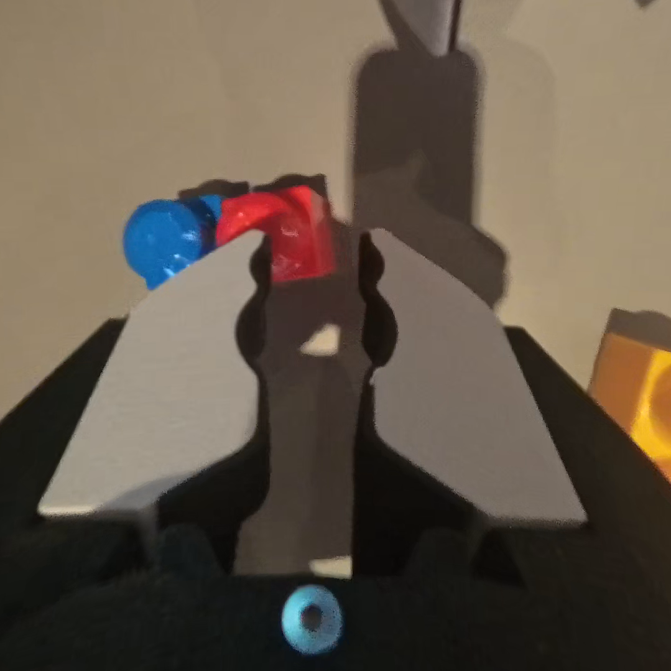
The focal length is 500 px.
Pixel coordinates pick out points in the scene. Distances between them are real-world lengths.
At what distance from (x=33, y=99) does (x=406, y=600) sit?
251mm

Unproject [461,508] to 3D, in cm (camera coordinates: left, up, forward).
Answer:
(-1.6, -2.1, 6.8)

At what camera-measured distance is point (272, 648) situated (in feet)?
0.168

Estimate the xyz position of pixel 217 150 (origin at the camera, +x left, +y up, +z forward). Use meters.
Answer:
(0.051, 0.081, 0.204)

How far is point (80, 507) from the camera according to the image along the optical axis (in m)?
0.065

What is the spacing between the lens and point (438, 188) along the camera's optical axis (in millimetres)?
196

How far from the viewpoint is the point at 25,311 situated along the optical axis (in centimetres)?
22.5

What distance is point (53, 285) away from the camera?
22.2cm

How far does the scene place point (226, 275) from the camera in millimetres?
105

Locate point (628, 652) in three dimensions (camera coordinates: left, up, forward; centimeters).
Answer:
(-2.9, -3.1, 5.6)

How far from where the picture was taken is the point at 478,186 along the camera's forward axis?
19.4 cm

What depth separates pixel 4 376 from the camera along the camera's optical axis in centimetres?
23.1

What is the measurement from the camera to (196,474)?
69mm
